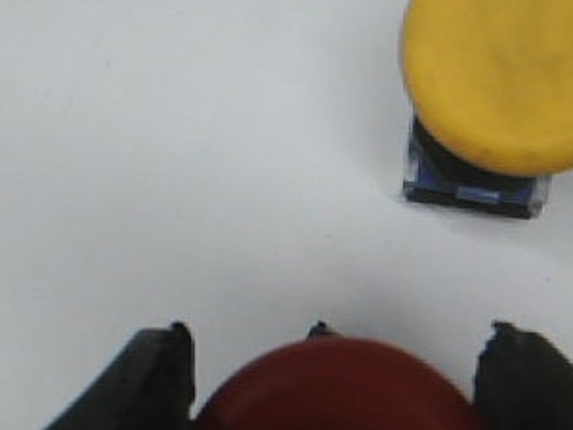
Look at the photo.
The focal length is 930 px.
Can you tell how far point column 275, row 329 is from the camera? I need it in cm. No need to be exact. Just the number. 21
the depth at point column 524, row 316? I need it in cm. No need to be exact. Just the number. 21
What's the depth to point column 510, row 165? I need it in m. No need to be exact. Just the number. 0.14
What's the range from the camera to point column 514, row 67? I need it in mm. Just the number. 135
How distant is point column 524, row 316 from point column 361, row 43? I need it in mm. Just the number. 72
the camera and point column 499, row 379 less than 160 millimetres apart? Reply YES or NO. YES
